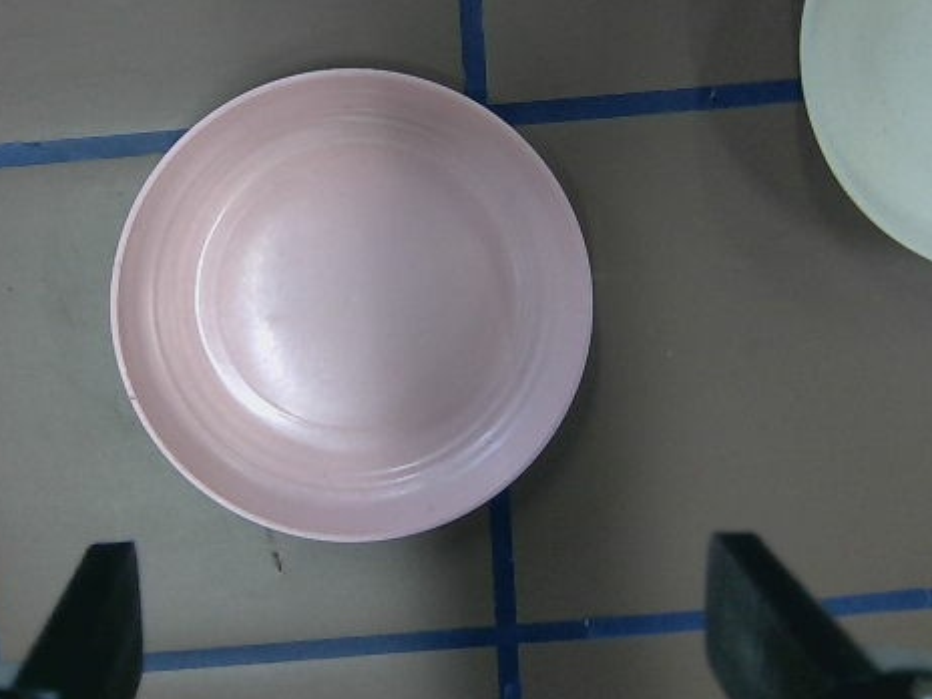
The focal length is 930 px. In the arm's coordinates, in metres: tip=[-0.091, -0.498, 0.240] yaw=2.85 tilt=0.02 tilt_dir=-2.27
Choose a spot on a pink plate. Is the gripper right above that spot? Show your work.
Pink plate: at (350, 280)
Going straight down, the gripper lands at: (373, 298)
Gap right in the picture ~ -0.010 m
Gap up in the picture ~ 0.009 m
Picture right, in the arm's axes = (cos(yaw), sin(yaw)) = (cos(2.85), sin(2.85)) = (-0.958, 0.287)
Picture up, in the arm's axes = (-sin(yaw), cos(yaw)) = (-0.287, -0.958)
Move = gap right * picture right + gap up * picture up = -0.010 * (-0.958, 0.287) + 0.009 * (-0.287, -0.958) = (0.007, -0.011) m
Target = tip + move = (-0.091, -0.498) + (0.007, -0.011) = (-0.084, -0.509) m
Length of the move = sqrt(0.007**2 + (-0.011)**2) = 0.013 m
Lined up (within 0.02 m)? 0.013 < 0.02, so yes
